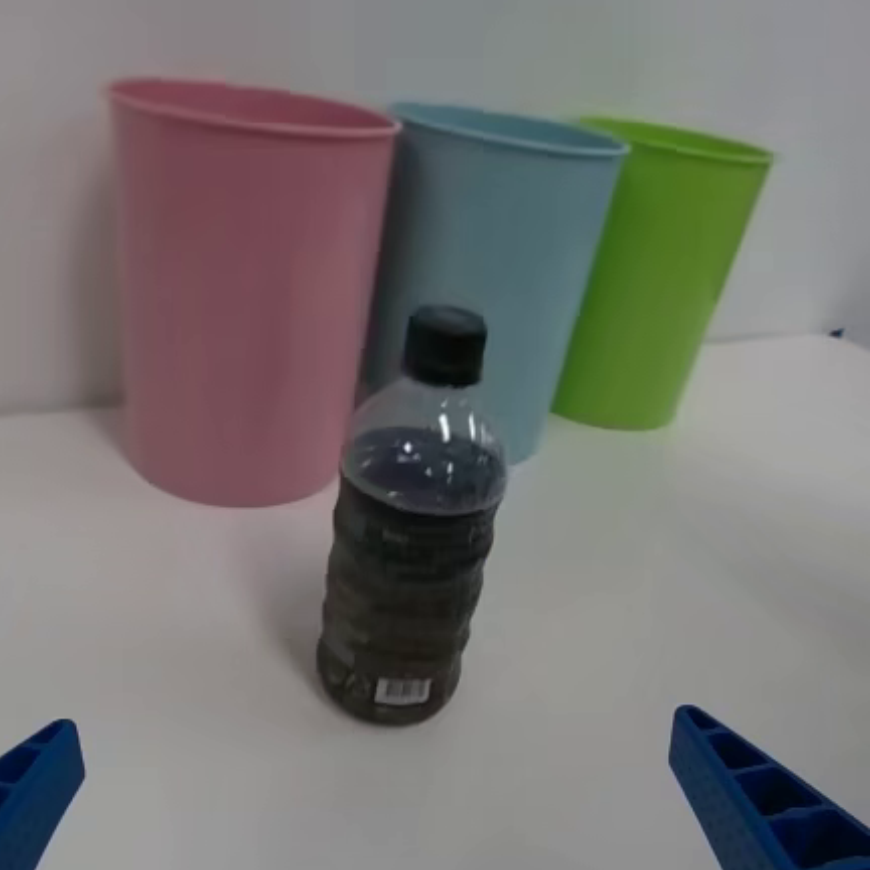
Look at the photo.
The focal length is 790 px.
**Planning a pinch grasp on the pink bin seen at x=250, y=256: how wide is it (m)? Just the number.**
0.145

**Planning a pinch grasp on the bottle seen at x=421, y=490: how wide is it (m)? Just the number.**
0.063

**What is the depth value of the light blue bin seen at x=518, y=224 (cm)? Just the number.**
49.2

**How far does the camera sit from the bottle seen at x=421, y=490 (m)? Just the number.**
0.298

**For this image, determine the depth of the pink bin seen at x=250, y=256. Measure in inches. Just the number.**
16.4

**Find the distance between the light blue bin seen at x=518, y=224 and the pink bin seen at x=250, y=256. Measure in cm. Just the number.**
17.7

